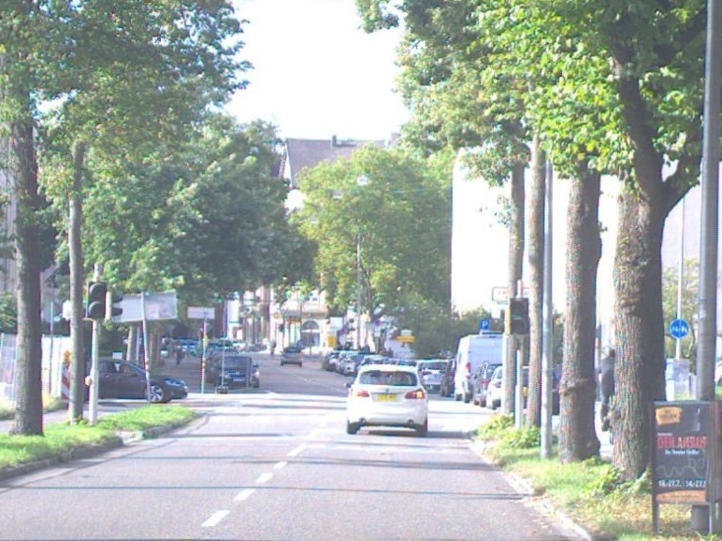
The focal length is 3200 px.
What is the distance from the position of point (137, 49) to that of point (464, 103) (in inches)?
629

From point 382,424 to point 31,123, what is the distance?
70.6ft

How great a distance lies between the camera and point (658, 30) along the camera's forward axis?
32.3 meters

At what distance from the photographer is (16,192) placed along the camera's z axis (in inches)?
2010

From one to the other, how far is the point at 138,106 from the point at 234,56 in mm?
6252

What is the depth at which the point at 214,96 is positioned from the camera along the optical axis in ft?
178

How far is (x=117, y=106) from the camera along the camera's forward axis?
190 ft

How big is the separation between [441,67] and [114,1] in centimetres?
1785

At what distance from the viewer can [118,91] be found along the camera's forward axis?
51.0 meters

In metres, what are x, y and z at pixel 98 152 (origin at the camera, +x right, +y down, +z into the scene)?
(-4.28, -1.90, 52.54)

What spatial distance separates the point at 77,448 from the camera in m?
49.6

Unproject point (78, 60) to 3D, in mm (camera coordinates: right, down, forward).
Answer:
(-4401, -3247, 50121)

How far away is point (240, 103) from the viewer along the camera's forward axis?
54.1 meters

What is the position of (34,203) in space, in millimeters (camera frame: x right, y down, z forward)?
(-5146, -1055, 50782)

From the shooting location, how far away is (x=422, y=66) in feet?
219

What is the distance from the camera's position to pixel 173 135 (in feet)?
177
